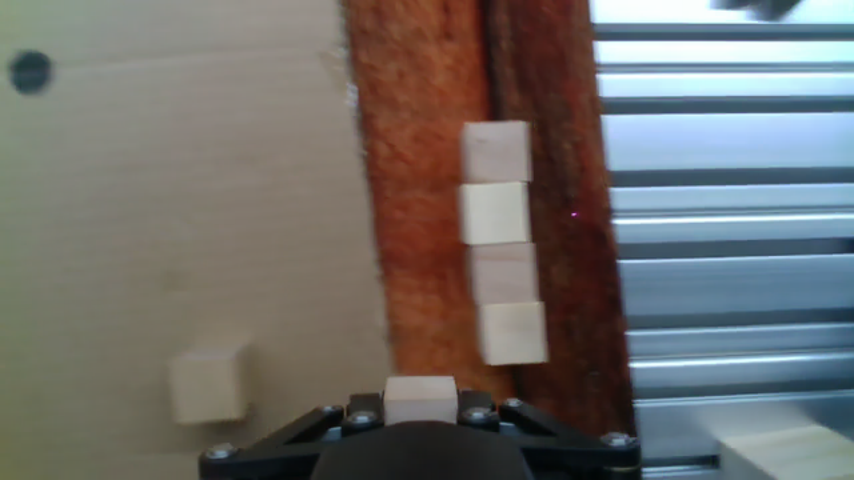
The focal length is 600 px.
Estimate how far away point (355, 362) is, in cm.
31.8
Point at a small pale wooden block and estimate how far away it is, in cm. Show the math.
Location: (497, 144)
Edge pixels: (464, 153), (529, 150)
Size in pixels = √((529 - 464)² + (153 - 150)²) = 65 px
Real size ≈ 3.2 cm
Depth = focal length × real size / size in pixels = 600 × 3.2 / 65 = 29.5 cm
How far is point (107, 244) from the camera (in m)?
0.30
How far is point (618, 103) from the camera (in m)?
0.33
